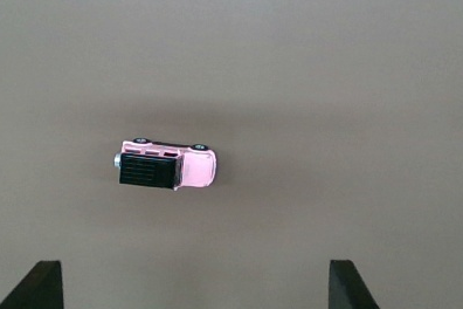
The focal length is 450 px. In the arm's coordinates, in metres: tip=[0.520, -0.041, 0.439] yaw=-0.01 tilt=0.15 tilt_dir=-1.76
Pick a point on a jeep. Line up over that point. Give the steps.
Jeep: at (168, 166)
Spot straight below the gripper: (226, 67)
Error right in the picture ≈ -0.075 m
Error up in the picture ≈ -0.117 m
Picture right, in the arm's axes = (cos(yaw), sin(yaw)) = (cos(-0.01), sin(-0.01)) = (1.000, -0.010)
Picture up, in the arm's axes = (-sin(yaw), cos(yaw)) = (0.010, 1.000)
Move = error right × picture right + error up × picture up = -0.075 × (1.000, -0.010) + (-0.117) × (0.010, 1.000) = (-0.076, -0.116) m
New position = tip + move = (0.520, -0.041) + (-0.076, -0.116) = (0.444, -0.157) m
Distance to move = √((-0.076)² + (-0.116)²) = 0.139 m
Already lined up (within 0.02 m)? 0.139 ≥ 0.02, so no
